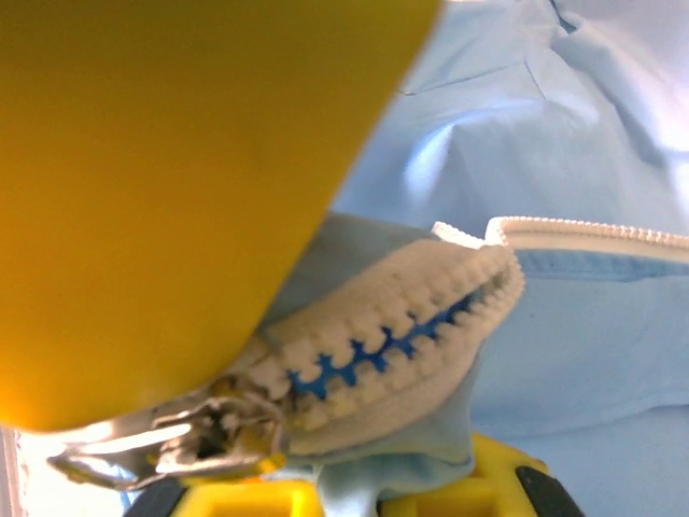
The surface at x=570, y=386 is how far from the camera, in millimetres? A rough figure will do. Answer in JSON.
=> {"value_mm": 167}
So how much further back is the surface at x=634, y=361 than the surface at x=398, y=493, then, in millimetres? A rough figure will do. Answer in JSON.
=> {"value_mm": 106}
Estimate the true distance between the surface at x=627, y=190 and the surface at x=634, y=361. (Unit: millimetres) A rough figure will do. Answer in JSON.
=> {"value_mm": 96}
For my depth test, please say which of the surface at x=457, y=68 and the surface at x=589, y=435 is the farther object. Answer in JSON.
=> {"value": "surface at x=457, y=68"}
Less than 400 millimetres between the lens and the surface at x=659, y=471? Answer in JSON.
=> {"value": true}
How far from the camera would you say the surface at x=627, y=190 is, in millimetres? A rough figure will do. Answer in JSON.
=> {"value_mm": 216}
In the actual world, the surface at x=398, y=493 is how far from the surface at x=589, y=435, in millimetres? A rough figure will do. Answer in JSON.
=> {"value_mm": 144}
